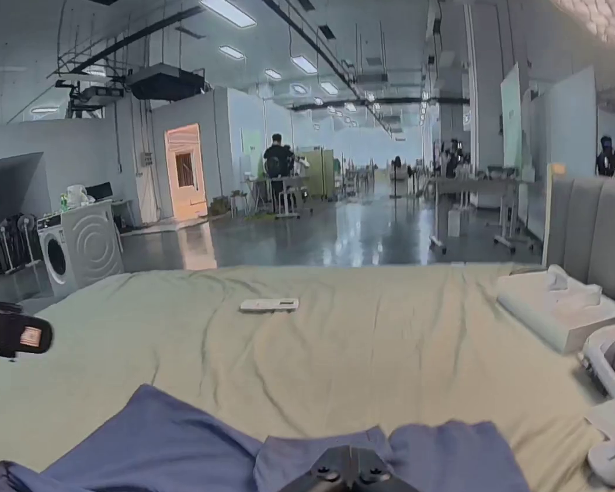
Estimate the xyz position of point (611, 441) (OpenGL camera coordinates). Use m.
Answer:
(0.388, -0.231, -0.247)

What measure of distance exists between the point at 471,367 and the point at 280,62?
807.2cm

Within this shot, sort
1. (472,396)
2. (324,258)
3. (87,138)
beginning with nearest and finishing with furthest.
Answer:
1. (472,396)
2. (324,258)
3. (87,138)

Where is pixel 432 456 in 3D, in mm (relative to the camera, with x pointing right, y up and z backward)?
(155, -260, -338)

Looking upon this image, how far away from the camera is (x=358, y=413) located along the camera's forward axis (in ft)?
1.47

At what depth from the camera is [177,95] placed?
720.6 centimetres

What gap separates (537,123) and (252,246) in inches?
150.67

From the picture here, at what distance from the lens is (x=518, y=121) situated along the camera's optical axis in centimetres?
330.1

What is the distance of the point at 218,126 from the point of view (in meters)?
7.23

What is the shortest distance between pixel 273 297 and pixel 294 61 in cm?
754.4

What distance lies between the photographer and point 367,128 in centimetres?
714.8

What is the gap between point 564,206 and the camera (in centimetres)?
84.9

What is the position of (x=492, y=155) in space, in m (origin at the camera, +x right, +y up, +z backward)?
(3.209, 1.752, -5.257)

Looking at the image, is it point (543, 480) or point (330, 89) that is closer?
point (543, 480)

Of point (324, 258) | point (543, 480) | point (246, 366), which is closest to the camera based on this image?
point (543, 480)

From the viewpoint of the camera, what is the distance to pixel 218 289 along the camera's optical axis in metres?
1.08

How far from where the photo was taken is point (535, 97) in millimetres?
3271

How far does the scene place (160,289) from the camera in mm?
1163

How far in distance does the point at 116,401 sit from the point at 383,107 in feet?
24.93

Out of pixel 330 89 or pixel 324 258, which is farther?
pixel 330 89

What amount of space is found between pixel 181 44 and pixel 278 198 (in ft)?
14.34

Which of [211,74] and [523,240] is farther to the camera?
[211,74]

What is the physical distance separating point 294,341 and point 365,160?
275.88 inches
